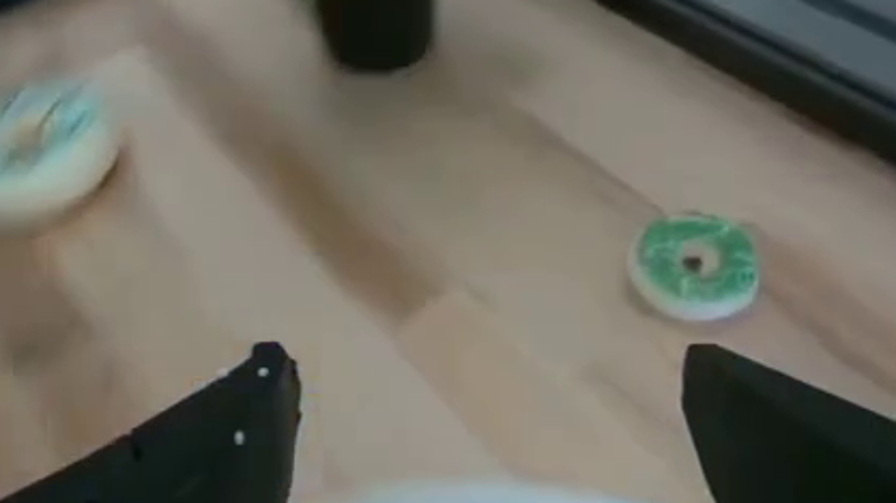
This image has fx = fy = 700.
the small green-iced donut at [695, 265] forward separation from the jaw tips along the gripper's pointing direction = 158 millimetres
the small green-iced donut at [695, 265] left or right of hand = right
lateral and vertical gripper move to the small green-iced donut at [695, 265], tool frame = right by 94 millimetres; down by 45 millimetres
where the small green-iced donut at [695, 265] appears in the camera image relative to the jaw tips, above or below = above
